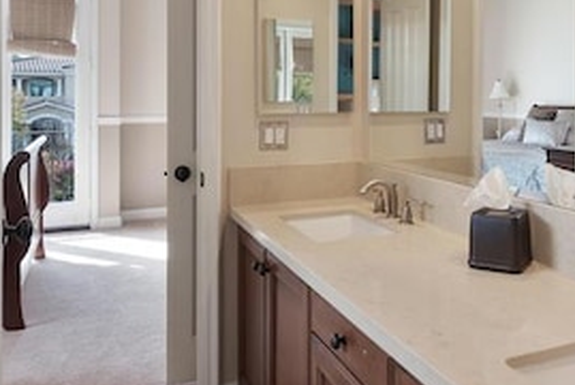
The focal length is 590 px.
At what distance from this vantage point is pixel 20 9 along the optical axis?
18.4ft

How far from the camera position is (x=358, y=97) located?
2.54m

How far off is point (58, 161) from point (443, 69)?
478 centimetres

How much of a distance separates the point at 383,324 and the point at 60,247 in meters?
4.64

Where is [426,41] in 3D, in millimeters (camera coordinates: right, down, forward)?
(547, -590, 2207)

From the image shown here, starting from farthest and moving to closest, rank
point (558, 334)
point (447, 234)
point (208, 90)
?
point (208, 90)
point (447, 234)
point (558, 334)

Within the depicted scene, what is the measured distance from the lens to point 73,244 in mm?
5471

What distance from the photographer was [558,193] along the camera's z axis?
4.91 feet

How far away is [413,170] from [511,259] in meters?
0.81

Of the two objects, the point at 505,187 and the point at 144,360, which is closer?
the point at 505,187

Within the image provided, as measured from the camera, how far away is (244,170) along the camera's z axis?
8.03 ft

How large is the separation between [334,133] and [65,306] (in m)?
2.22

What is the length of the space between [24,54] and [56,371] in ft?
11.9

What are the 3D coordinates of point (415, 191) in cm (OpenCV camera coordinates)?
(49, -1, 218)

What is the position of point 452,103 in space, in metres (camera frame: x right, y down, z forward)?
(0.60, -0.32, 2.06)

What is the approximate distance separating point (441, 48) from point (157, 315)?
239 centimetres

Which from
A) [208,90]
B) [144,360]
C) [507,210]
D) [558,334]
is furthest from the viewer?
[144,360]

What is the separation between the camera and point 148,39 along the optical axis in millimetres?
6067

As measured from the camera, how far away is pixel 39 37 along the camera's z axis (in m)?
5.72

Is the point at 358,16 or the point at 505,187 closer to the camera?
the point at 505,187

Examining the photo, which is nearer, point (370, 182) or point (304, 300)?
point (304, 300)

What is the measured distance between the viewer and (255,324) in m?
2.29

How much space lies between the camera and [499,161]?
1.80 m
